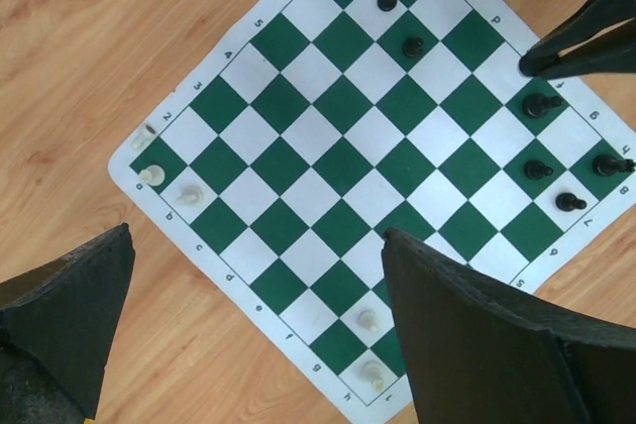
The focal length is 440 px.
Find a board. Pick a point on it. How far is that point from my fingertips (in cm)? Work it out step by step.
Where the fingertips would meet: at (257, 237), depth ≈ 14.9 cm
Board: at (337, 140), depth ≈ 36.7 cm
Forward = object depth − fingertip depth = 36.7 − 14.9 = 21.8 cm
Right of the fingertips ≈ 6.6 cm
Down from the fingertips ≈ -5.5 cm
Straight-line distance = √(forward² + right² + down²) = √(21.8² + 6.6² + (-5.5)²) = 23.4 cm
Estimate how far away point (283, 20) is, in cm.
36.5
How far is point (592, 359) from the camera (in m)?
0.057
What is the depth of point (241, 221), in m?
0.378
